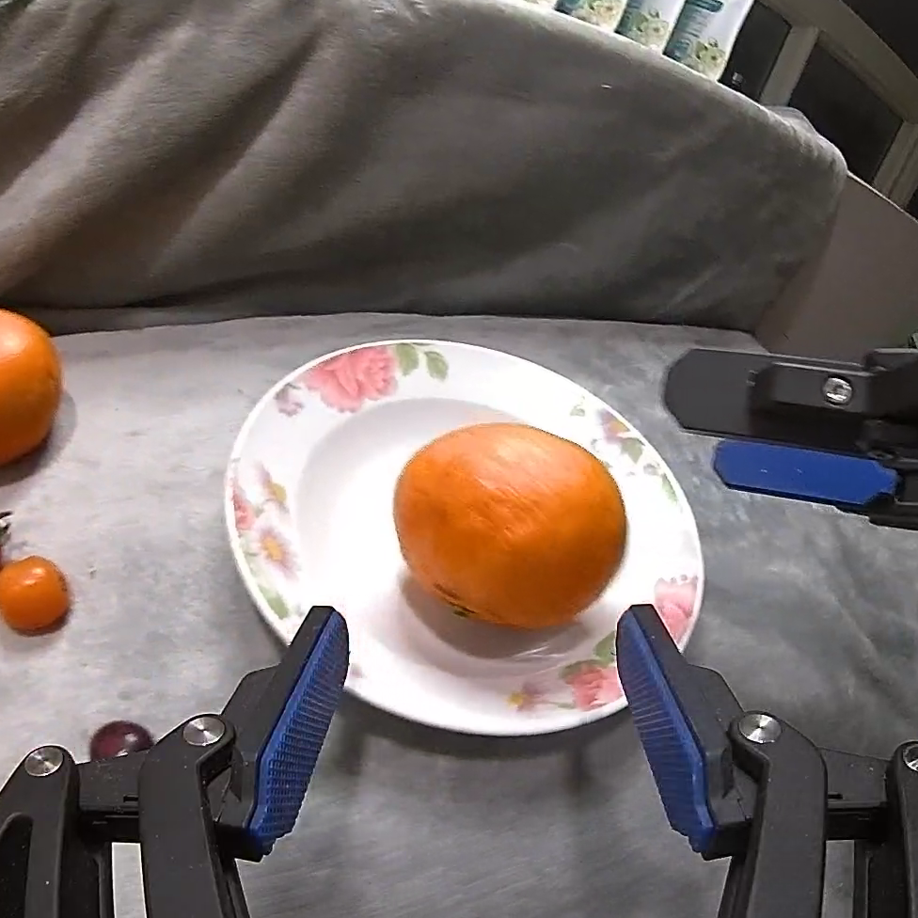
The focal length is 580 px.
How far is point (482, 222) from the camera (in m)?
0.313
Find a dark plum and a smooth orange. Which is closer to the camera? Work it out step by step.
Dark plum: pixel (112, 740), depth ≈ 12.1 cm
Smooth orange: pixel (509, 519), depth ≈ 15.1 cm
Compare the depths: 12.1 < 15.1
Closer: dark plum
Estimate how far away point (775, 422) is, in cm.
10.7
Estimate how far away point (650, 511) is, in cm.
23.7
